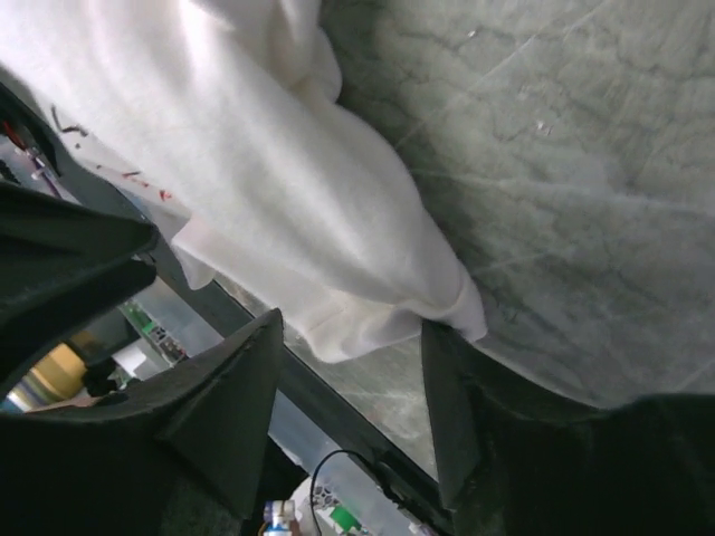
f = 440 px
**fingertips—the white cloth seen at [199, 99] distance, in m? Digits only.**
0.085

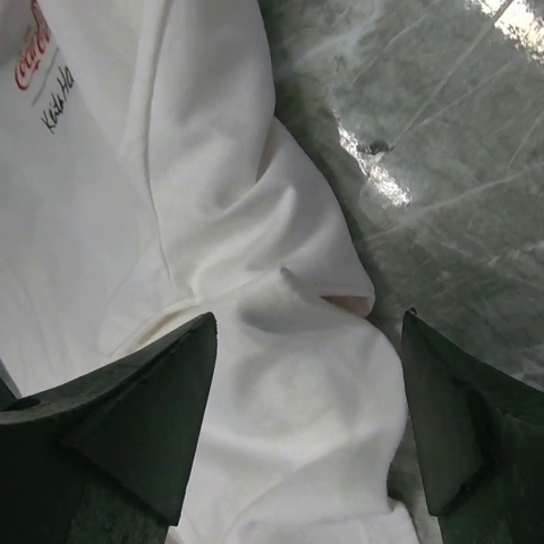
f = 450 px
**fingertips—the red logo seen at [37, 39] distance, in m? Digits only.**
0.224

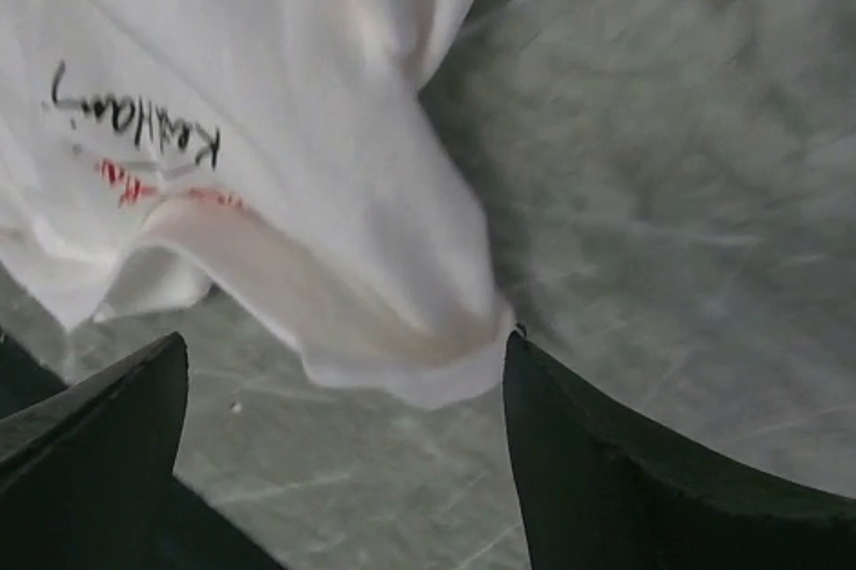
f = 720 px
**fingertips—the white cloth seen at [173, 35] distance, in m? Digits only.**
0.083

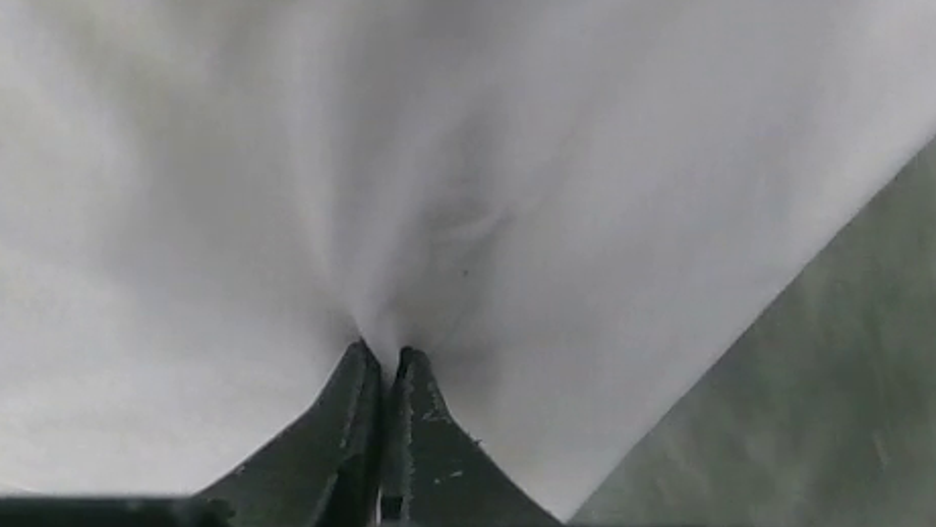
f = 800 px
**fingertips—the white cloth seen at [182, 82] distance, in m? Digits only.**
0.062

